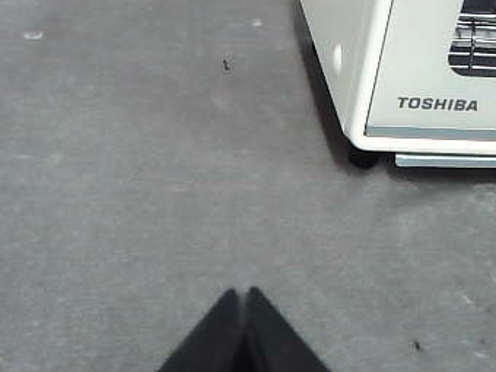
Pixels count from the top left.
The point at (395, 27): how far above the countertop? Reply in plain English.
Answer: Measured up from the countertop, the point at (395, 27) is at 3.7 inches.
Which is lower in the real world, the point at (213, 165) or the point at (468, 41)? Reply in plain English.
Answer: The one that's lower is the point at (213, 165).
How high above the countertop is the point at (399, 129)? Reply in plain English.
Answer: Relative to the countertop, the height of the point at (399, 129) is 1.5 inches.
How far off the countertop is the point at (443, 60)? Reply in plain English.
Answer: Measured up from the countertop, the point at (443, 60) is at 3.1 inches.
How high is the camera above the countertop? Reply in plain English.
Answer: The camera is 8.4 inches above the countertop.
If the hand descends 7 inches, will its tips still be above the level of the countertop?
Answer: No
